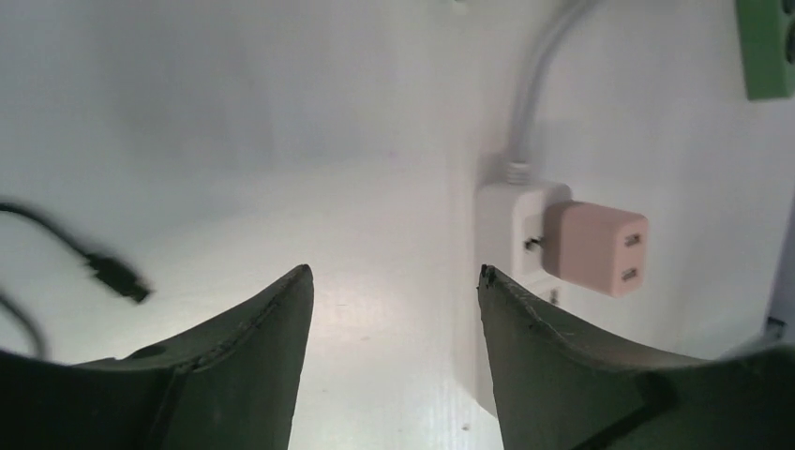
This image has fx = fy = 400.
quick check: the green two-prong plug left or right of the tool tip Right.
